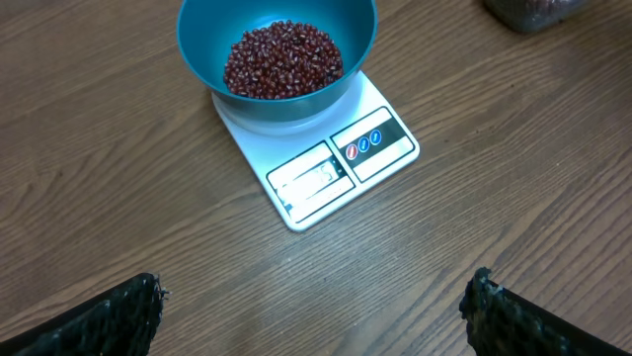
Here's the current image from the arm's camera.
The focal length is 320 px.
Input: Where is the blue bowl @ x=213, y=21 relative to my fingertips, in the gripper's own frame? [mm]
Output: left: 98 mm, up: 73 mm and forward: 264 mm
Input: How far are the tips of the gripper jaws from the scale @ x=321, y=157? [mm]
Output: 222 mm
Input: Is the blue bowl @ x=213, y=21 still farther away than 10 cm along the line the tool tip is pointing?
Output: yep
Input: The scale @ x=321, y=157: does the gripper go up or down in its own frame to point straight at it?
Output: down
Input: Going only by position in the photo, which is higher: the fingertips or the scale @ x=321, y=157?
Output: the scale @ x=321, y=157
